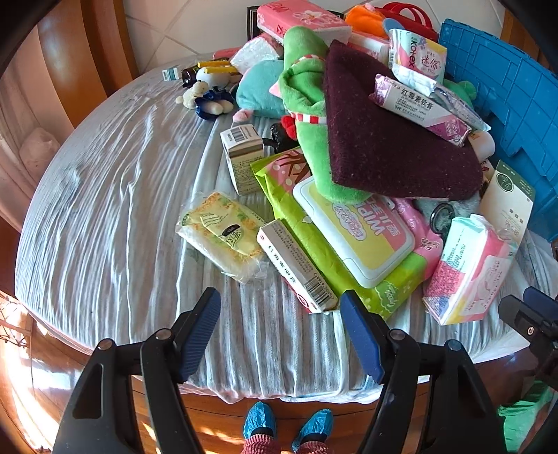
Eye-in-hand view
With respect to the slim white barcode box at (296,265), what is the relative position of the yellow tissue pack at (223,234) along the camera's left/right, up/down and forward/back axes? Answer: left: 55 millimetres / up: 21 millimetres / forward: 20 millimetres
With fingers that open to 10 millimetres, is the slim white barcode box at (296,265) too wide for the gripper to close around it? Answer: yes
